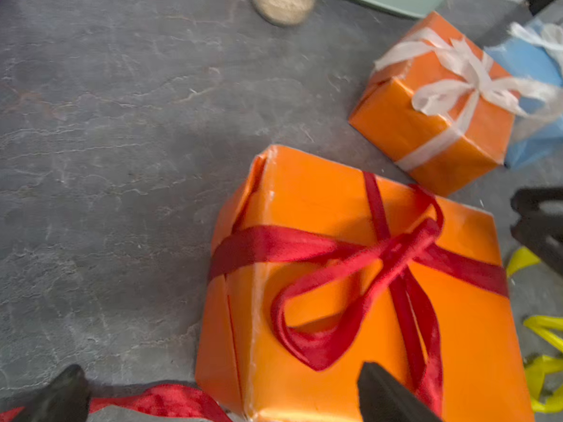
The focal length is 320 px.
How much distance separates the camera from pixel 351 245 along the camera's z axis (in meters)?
0.20

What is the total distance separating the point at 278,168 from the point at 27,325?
198mm

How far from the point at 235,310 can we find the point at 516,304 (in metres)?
0.37

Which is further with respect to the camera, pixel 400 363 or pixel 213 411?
pixel 213 411

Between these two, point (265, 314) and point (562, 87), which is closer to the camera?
point (265, 314)

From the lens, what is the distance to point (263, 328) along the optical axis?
0.530 ft

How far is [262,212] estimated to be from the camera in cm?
18.2

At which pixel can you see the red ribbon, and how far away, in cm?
(162, 401), 21.9 cm

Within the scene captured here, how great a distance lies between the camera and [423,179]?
39.4cm

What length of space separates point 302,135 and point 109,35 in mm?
223

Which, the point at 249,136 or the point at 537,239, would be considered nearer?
the point at 537,239

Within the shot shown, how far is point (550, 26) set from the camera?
469 millimetres

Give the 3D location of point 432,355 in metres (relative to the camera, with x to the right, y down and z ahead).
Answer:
(0.077, 0.071, 0.191)

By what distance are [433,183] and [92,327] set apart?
36.6 cm

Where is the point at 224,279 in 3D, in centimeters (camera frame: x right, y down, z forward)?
(-3.6, 3.9, 19.4)

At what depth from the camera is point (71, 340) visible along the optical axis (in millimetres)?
205

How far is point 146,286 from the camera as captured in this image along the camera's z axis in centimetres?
23.8

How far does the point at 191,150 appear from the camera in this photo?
0.29 metres
